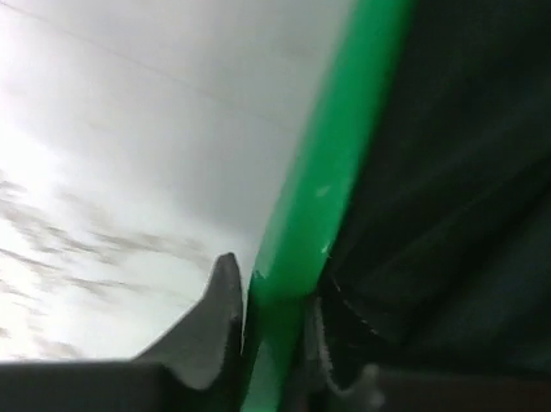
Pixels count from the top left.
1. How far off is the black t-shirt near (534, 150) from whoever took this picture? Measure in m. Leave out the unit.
0.158
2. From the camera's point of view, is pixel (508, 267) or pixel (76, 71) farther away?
pixel (508, 267)
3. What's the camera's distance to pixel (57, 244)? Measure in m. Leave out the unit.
0.183
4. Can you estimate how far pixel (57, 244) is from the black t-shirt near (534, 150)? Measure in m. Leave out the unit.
0.165
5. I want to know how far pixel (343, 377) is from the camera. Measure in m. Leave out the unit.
0.063
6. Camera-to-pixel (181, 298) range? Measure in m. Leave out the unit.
0.193
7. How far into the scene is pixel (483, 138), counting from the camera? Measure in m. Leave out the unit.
0.155
